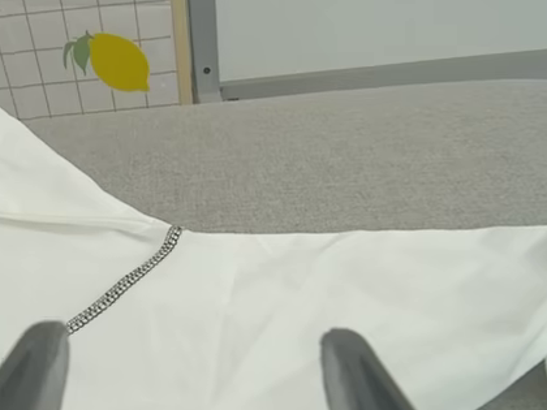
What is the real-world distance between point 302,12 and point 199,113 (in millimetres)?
728

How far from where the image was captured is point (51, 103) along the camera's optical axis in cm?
94.3

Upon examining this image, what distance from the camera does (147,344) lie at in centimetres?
26.3

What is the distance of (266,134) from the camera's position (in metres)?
0.425

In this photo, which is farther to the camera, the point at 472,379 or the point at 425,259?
the point at 425,259

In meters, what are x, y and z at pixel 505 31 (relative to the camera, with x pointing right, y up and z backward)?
(0.394, 0.292, -1.221)

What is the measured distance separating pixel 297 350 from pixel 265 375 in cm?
1.9

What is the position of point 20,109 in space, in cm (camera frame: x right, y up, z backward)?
(-37.7, 14.4, -94.5)

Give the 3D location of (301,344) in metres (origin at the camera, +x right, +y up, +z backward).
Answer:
(0.012, -0.057, -0.263)

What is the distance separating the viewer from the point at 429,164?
0.397m

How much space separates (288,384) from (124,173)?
0.186 m

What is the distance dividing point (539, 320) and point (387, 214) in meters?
0.122

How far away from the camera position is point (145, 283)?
0.964ft

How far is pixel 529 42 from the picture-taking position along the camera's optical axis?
1242 mm

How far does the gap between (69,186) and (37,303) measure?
7.6cm

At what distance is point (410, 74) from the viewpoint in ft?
4.020

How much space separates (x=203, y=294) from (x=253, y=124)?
0.576ft

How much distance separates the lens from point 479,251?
320mm

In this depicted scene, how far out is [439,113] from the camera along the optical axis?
1.486 ft
